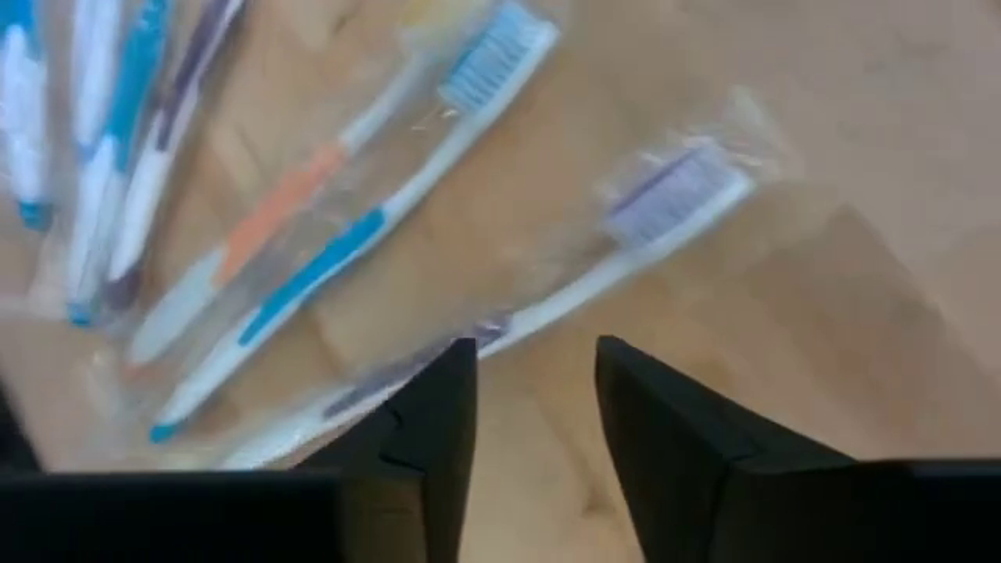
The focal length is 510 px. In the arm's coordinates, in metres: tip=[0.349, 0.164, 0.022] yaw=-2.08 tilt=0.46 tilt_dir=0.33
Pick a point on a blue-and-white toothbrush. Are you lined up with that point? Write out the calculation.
Blue-and-white toothbrush: at (25, 72)
Spot straight below the gripper: (581, 336)
Offset right in the image ≈ -0.197 m
Offset up in the image ≈ 0.087 m
Image right, in the arm's axes = (cos(yaw), sin(yaw)) = (cos(-2.08), sin(-2.08)) = (-0.487, -0.873)
Image up, in the arm's axes = (-sin(yaw), cos(yaw)) = (0.873, -0.487)
Move = offset right × image right + offset up × image up = -0.197 × (-0.487, -0.873) + 0.087 × (0.873, -0.487) = (0.172, 0.130) m
New position = tip + move = (0.349, 0.164) + (0.172, 0.130) = (0.521, 0.294) m
Distance to move = √(0.172² + 0.130²) = 0.216 m
Lined up (within 0.02 m)? 0.216 ≥ 0.02, so no
